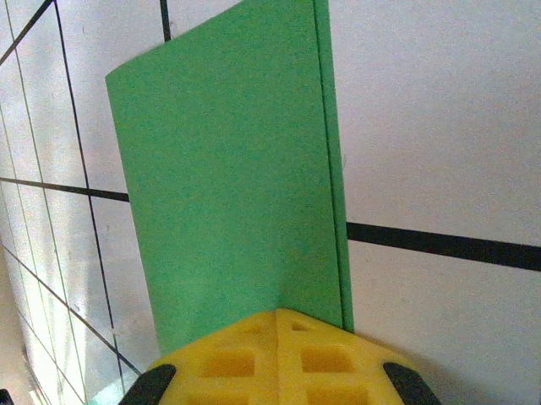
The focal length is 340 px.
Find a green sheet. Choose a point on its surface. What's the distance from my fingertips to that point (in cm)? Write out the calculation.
Where the fingertips would meet: pixel (277, 329), depth ≈ 9.3 cm
Green sheet: pixel (222, 120), depth ≈ 8.0 cm
Ahead = object depth - fingertip depth = 8.0 - 9.3 = -1.3 cm
Right of the fingertips ≈ -1.3 cm
Down from the fingertips ≈ -5.5 cm
Total distance = √(ahead² + right² + down²) = √((-1.3)² + (-1.3)² + (-5.5)²) = 5.8 cm
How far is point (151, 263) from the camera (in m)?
0.122
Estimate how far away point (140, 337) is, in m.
0.146
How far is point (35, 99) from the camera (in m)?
0.176
